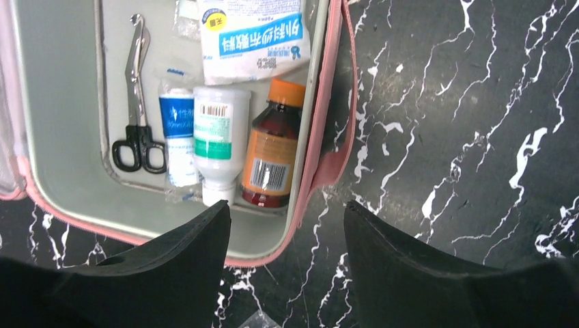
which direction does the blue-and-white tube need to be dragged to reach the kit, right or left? right
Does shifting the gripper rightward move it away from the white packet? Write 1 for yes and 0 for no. 1
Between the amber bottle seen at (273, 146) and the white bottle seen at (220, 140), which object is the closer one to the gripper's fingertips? amber bottle
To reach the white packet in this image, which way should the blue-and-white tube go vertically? up
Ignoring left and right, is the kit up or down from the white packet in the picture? down
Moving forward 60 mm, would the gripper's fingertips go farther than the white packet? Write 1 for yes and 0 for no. 0
